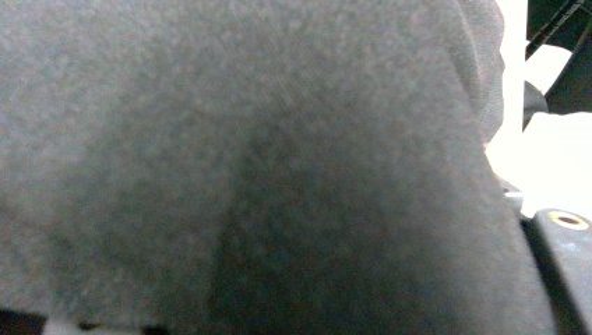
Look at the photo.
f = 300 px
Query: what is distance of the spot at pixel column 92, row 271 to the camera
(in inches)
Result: 1.9
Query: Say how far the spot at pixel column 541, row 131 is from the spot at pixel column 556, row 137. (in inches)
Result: 0.5
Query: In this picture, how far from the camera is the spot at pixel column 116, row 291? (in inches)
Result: 1.9
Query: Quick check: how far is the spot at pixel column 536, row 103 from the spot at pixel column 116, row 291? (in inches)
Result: 13.9
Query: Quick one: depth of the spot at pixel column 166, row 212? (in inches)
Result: 1.9
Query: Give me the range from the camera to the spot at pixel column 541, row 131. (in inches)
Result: 9.9
